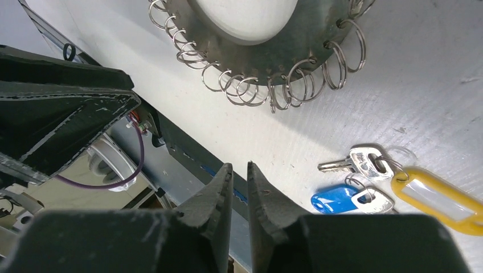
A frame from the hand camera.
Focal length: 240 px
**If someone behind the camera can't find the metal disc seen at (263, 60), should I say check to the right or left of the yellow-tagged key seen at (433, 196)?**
left

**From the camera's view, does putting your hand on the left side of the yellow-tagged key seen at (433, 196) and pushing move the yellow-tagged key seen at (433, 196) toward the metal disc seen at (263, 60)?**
no

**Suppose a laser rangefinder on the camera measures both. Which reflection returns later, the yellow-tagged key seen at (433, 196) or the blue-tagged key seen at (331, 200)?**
the blue-tagged key

